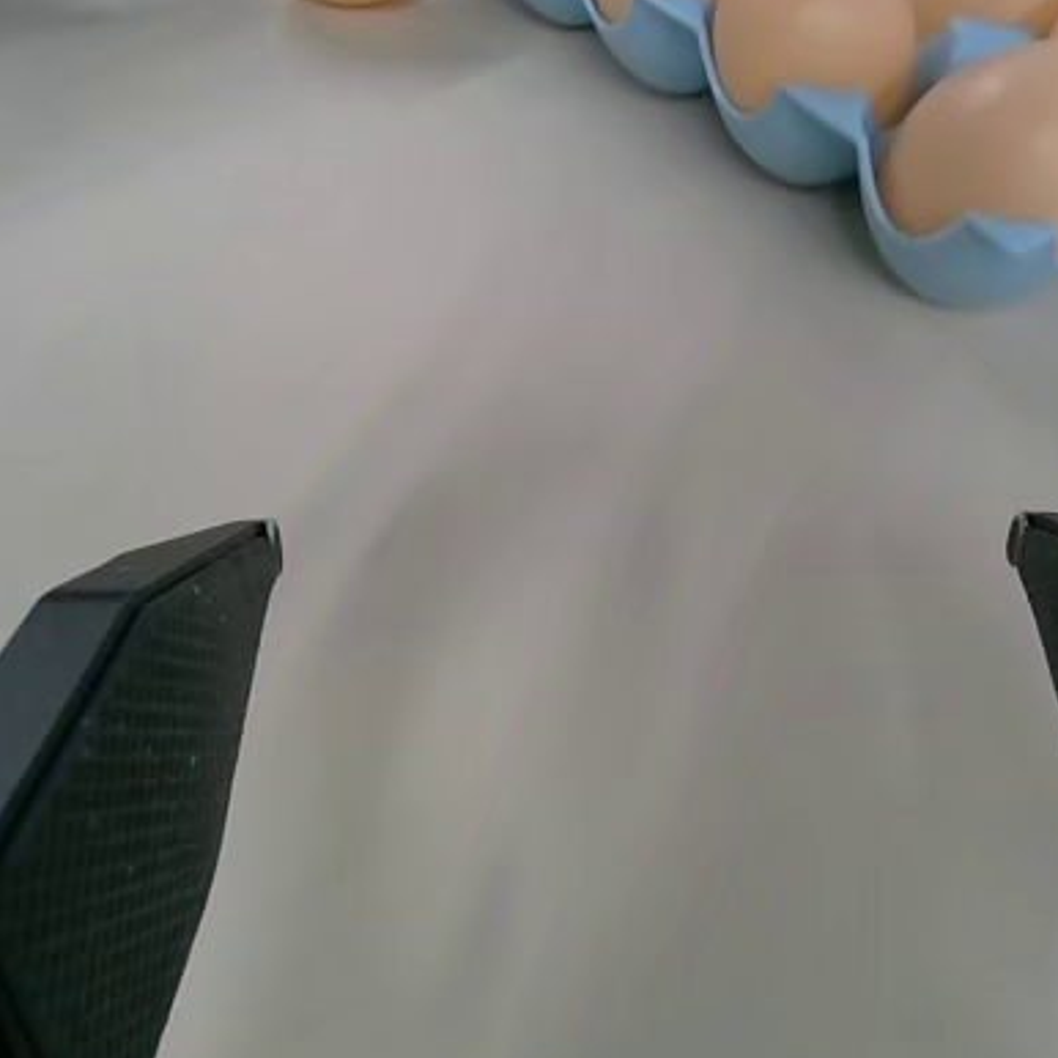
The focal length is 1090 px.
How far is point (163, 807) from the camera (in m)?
0.074
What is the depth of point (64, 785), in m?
0.062
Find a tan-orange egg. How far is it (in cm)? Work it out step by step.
Pixel: (1040, 130)
Edge pixels: (1008, 215), (1031, 44)
Apparent span = sqrt((1031 - 1008)**2 + (215 - 44)**2) = 173 px
Physical span ~ 3.0 cm
Depth = focal length * physical span / apparent span = 1090 * 3.0 / 173 = 18.9 cm
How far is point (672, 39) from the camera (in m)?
0.235
